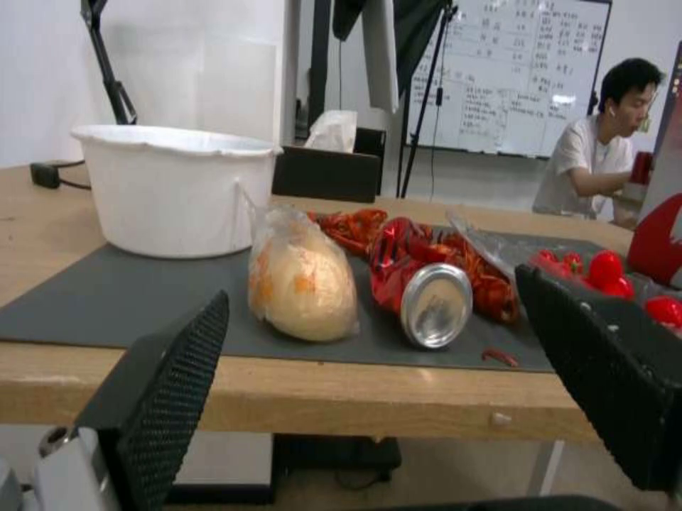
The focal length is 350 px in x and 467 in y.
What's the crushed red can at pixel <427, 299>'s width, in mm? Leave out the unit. 54
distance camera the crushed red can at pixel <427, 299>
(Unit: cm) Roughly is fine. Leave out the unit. 24
